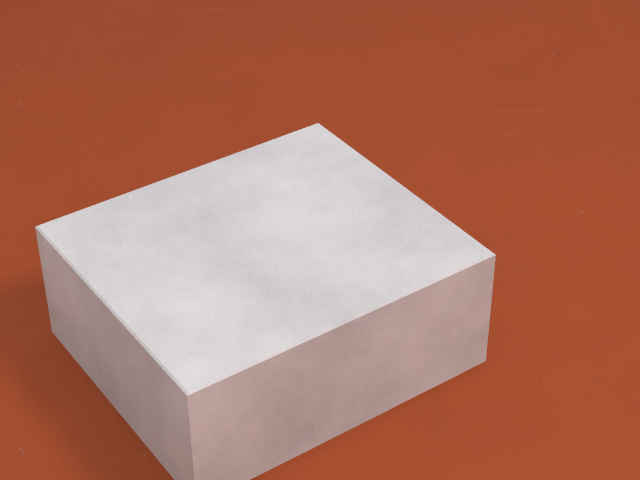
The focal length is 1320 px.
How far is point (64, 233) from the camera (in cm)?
50.6
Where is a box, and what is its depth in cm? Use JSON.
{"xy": [264, 302], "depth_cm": 47.1}
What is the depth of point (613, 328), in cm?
54.4
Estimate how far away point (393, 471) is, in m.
0.48
